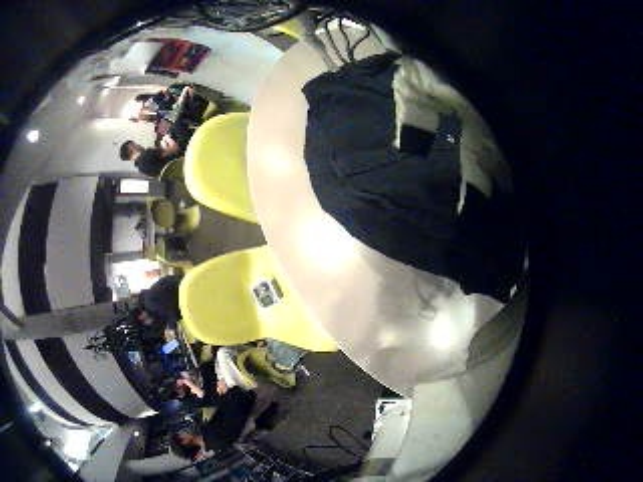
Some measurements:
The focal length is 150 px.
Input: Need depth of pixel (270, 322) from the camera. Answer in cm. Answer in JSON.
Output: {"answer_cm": 76.9}
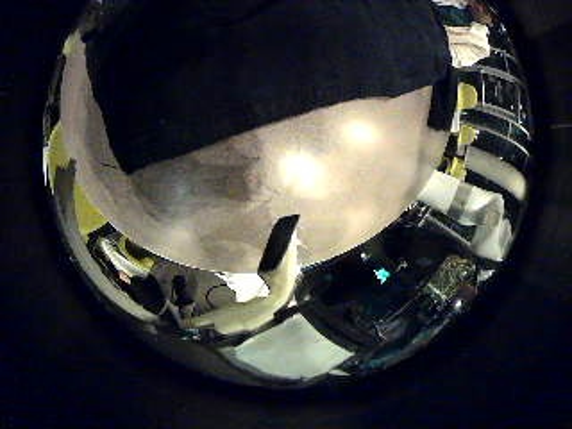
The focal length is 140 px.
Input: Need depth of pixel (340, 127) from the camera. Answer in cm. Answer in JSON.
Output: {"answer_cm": 8.4}
